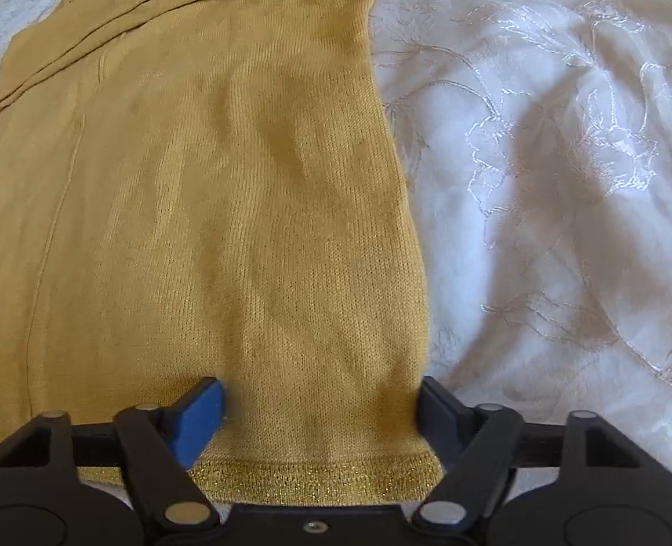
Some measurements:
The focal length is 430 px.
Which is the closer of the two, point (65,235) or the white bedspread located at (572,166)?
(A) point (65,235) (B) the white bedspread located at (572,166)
(B)

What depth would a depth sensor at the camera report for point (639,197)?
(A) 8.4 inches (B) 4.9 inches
(B)

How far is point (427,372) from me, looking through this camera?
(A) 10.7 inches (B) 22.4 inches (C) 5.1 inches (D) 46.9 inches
(C)

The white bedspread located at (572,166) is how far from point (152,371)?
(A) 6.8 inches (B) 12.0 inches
(A)

